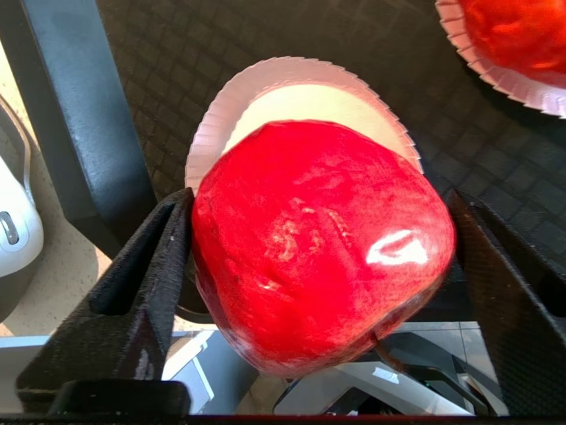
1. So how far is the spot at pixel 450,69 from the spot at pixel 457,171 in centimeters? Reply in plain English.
Straight-line distance, the spot at pixel 450,69 to the spot at pixel 457,171: 3.5 cm.
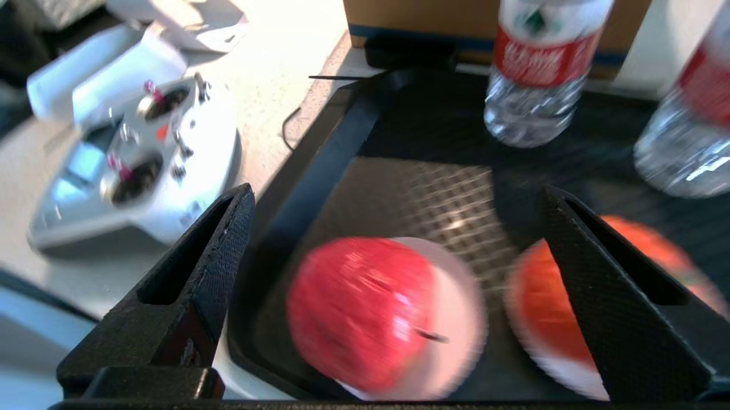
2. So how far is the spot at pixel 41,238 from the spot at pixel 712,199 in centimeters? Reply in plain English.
Straight-line distance, the spot at pixel 41,238 to the spot at pixel 712,199: 47.7 cm.
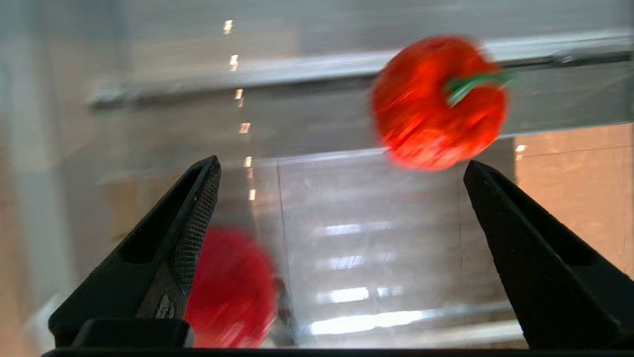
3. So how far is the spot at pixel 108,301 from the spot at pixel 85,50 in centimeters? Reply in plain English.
Straight-line distance, the spot at pixel 108,301 to the spot at pixel 85,50: 22.3 cm.
